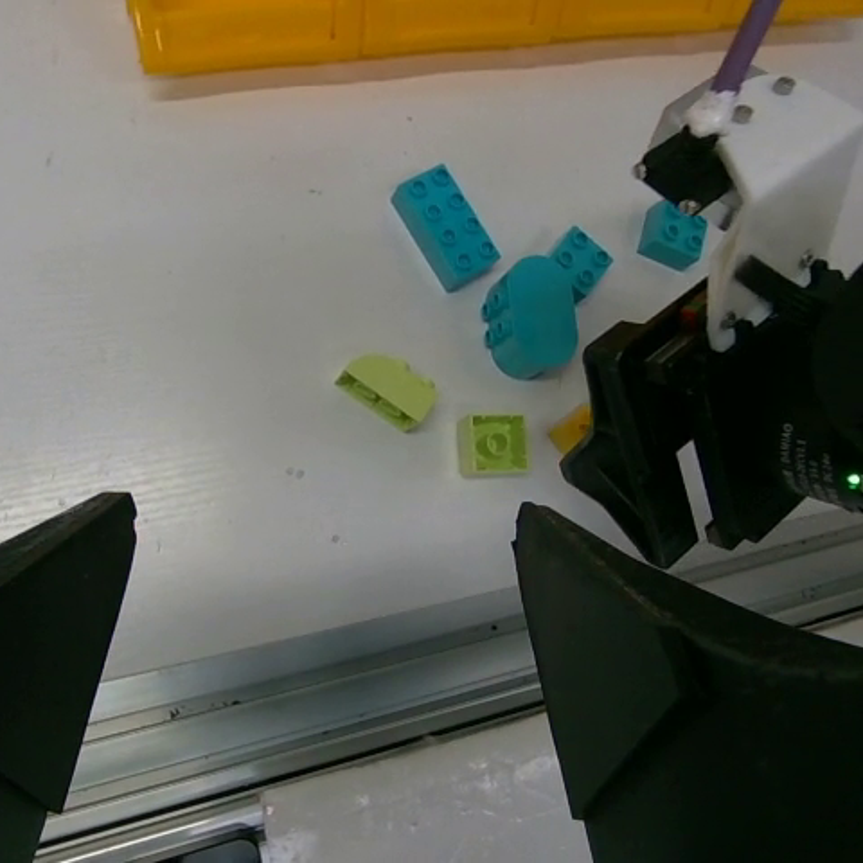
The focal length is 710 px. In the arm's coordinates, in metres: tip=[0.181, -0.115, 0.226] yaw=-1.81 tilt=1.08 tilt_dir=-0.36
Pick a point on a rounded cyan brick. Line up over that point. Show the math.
Rounded cyan brick: at (529, 320)
Going straight down, the gripper lands at: (246, 546)
Gap right in the image ≈ 0.143 m
Gap up in the image ≈ 0.121 m
Image right, in the arm's axes = (cos(yaw), sin(yaw)) = (cos(-1.81), sin(-1.81)) = (-0.237, -0.972)
Image up, in the arm's axes = (-sin(yaw), cos(yaw)) = (0.972, -0.237)
Move = gap right * image right + gap up * image up = 0.143 * (-0.237, -0.972) + 0.121 * (0.972, -0.237) = (0.084, -0.168) m
Target = tip + move = (0.181, -0.115) + (0.084, -0.168) = (0.265, -0.283) m
Length of the move = sqrt(0.084^2 + (-0.168)^2) = 0.188 m
Lined up to begin with (within 0.02 m)? 0.188 >= 0.02, so no
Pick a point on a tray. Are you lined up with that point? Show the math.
Tray: at (493, 27)
Going straight down, the gripper lands at: (246, 546)
Gap right in the image ≈ 0.128 m
Gap up in the image ≈ 0.296 m
Image right, in the arm's axes = (cos(yaw), sin(yaw)) = (cos(-1.81), sin(-1.81)) = (-0.237, -0.972)
Image up, in the arm's axes = (-sin(yaw), cos(yaw)) = (0.972, -0.237)
Move = gap right * image right + gap up * image up = 0.128 * (-0.237, -0.972) + 0.296 * (0.972, -0.237) = (0.257, -0.195) m
Target = tip + move = (0.181, -0.115) + (0.257, -0.195) = (0.438, -0.310) m
Length of the move = sqrt(0.257^2 + (-0.195)^2) = 0.323 m
Lined up (within 0.02 m)? 0.323 >= 0.02, so no
